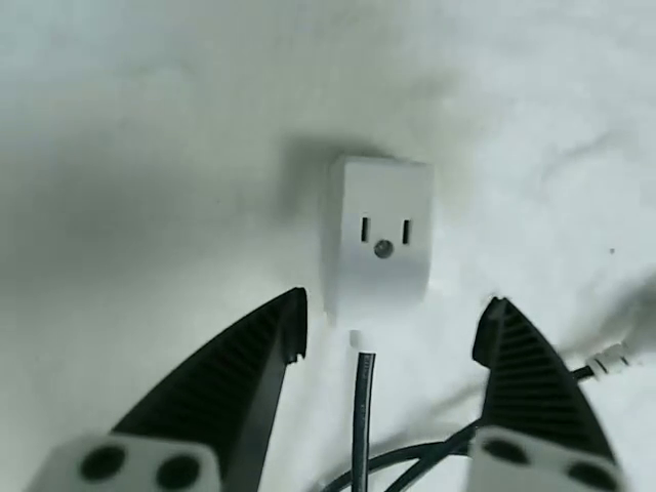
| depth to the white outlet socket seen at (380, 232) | 13.4 centimeters |
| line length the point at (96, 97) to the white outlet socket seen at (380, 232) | 9.0 centimeters |
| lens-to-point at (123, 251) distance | 14.2 centimeters |
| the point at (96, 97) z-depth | 13.3 centimeters |
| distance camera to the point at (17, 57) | 12.9 centimeters |
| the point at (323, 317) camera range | 15.4 centimeters |
